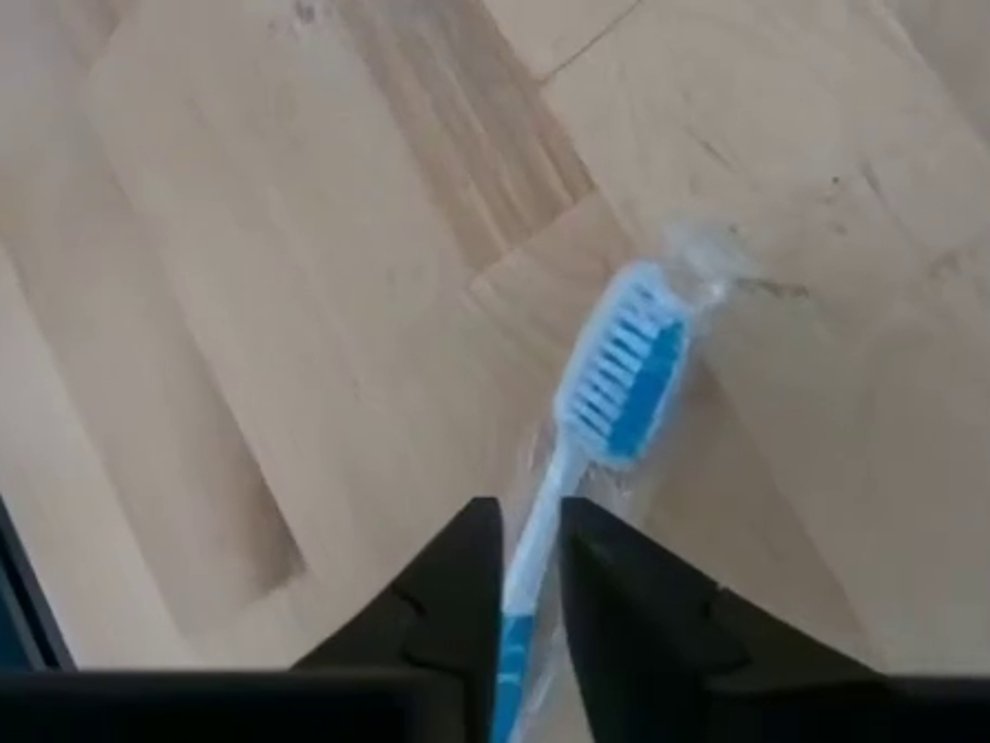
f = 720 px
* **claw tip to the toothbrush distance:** 2.8 cm.
